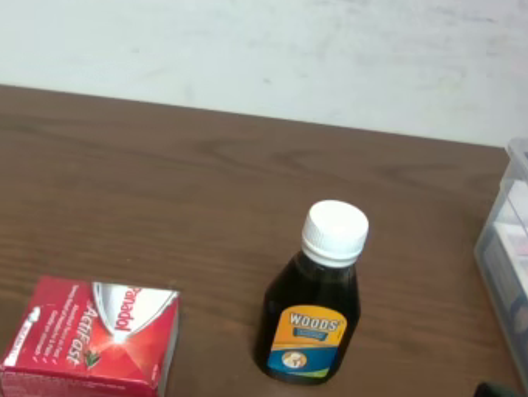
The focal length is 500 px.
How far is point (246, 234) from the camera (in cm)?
41.5
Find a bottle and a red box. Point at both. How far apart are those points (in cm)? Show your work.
Bottle: pixel (312, 309), depth ~ 26.2 cm
Red box: pixel (87, 357), depth ~ 26.1 cm
Difference across the image ~ 11.9 cm
Depth difference = 26.2 - 26.1 = 0.1 cm
Straight-line distance = sqrt(difference across the image**2 + depth difference**2) = sqrt(11.9**2 + 0.1**2) = 11.9 cm
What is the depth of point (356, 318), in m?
0.275
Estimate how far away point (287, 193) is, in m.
0.473
